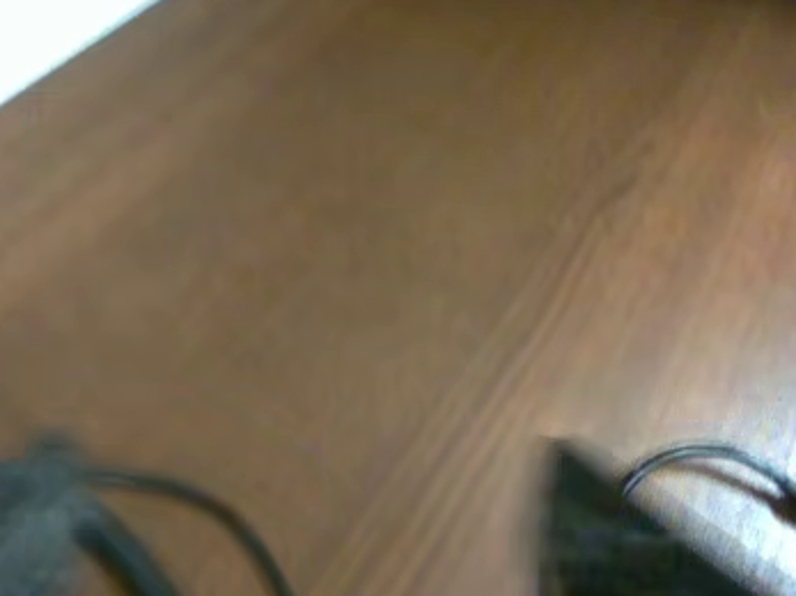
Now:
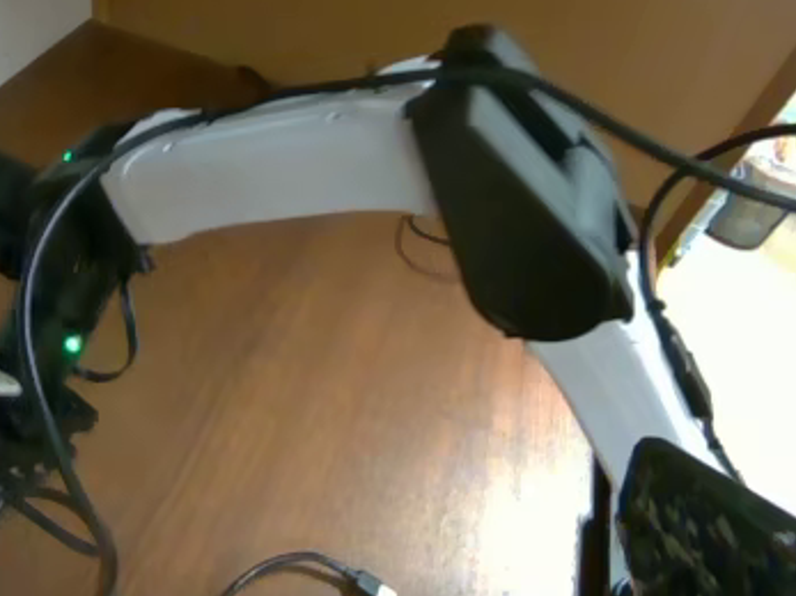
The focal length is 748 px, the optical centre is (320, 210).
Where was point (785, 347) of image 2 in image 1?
out of view
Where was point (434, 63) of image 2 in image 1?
moved
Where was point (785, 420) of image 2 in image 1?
out of view
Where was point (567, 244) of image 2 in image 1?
out of view
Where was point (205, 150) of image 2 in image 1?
out of view
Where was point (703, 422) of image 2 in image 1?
out of view
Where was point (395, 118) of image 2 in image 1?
out of view
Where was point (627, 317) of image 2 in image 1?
out of view
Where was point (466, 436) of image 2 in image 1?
out of view
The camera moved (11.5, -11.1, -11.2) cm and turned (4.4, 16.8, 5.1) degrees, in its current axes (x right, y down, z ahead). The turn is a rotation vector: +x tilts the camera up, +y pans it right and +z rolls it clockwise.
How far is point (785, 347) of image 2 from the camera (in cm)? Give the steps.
In image 1: out of view, so can't triangulate
Estimated depth ≈ 214.5 cm
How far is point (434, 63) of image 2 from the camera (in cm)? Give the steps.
In image 1: it moved, so can't triangulate
Estimated depth ≈ 35.4 cm
